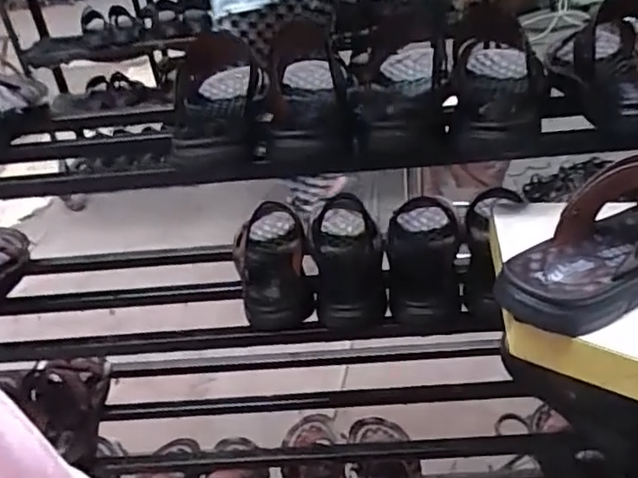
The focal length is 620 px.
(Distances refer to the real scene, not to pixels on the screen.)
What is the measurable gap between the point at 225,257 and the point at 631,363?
629mm

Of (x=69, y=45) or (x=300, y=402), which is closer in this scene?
(x=300, y=402)

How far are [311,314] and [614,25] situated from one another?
0.516 metres

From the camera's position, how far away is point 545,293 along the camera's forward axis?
1.491 feet

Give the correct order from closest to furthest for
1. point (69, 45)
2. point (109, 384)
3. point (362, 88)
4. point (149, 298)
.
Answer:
point (362, 88) → point (149, 298) → point (109, 384) → point (69, 45)

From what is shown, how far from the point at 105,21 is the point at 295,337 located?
1.751 metres

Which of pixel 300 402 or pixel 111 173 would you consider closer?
pixel 111 173

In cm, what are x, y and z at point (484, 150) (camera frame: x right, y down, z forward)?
(16.1, -8.6, 59.0)

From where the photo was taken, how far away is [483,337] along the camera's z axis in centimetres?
103.7

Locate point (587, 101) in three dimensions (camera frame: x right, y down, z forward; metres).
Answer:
(0.304, -0.156, 0.683)

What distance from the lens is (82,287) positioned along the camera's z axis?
2.939 ft

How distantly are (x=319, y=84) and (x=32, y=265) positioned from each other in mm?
527

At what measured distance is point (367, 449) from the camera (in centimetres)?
86.9

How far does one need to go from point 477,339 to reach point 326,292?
361 mm

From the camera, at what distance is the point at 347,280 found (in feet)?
2.660

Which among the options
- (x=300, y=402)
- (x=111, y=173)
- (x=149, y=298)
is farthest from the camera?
(x=300, y=402)

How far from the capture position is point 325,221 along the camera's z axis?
946 mm

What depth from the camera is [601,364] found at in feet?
1.473

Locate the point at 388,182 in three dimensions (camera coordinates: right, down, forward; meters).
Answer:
(0.211, -0.171, 1.867)

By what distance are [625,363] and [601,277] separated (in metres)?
0.070

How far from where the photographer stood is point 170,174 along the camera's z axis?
66.7 cm

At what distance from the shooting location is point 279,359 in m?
1.077
